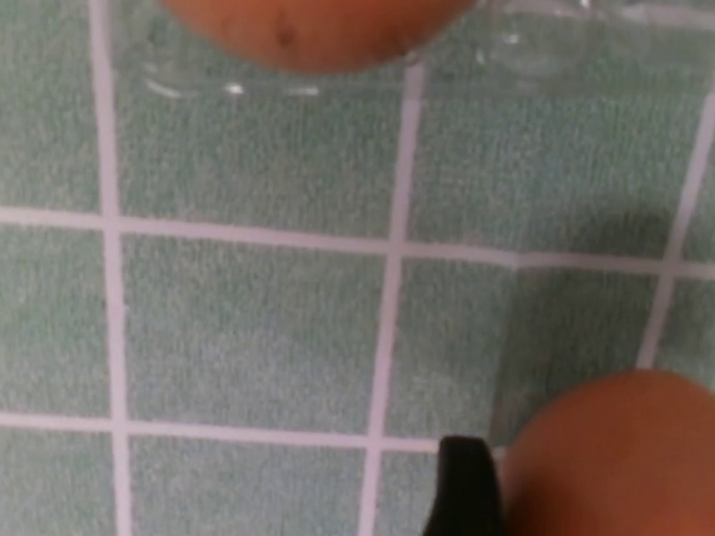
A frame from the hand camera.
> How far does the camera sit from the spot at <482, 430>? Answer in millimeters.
I'd say 154 millimeters.
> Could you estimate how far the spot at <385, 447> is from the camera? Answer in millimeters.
Depth: 155 millimeters.
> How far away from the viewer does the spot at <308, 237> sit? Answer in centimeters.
Around 13.7 centimeters.
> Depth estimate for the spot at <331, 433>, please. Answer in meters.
Its depth is about 0.153 meters.
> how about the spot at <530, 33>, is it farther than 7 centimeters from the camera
Yes
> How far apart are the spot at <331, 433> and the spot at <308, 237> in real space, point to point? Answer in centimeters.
That's roughly 4.3 centimeters.
